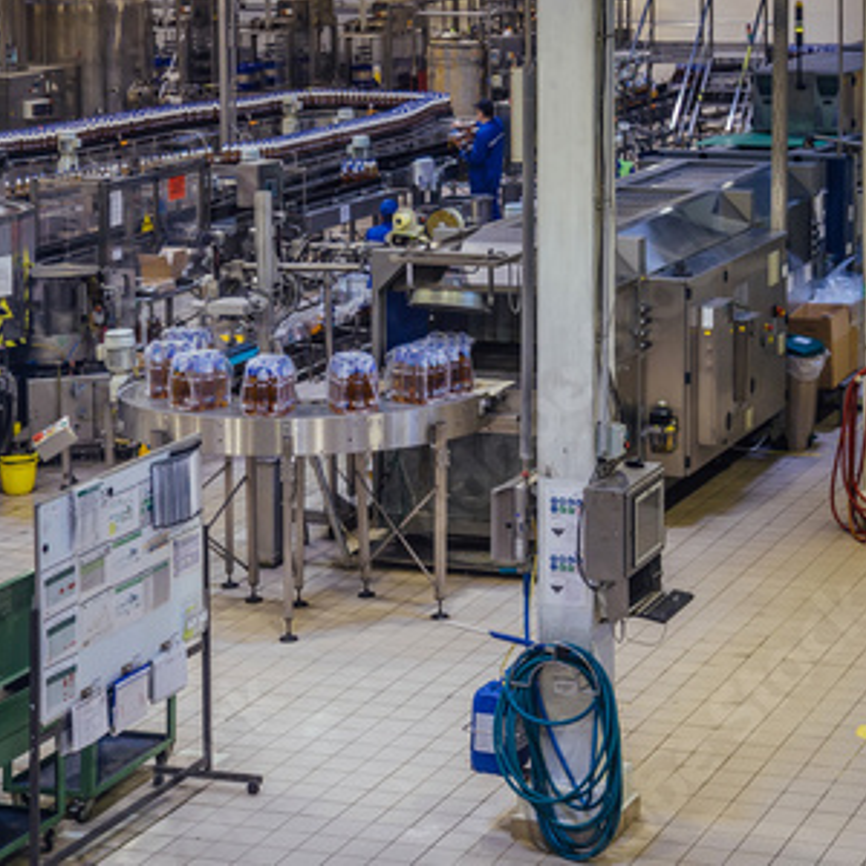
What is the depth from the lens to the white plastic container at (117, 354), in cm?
1384.4
